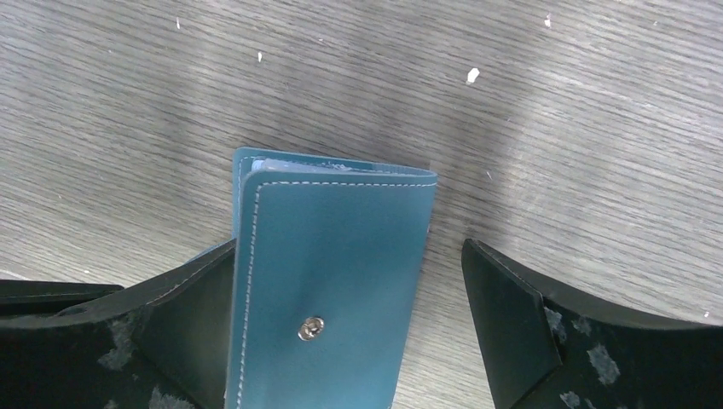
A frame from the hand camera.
Horizontally in the frame, is the metal snap stud to the right or left of the hand?
Answer:
Left
is the metal snap stud down or up from the card holder at (332, 213) in the frame
Answer:
Down
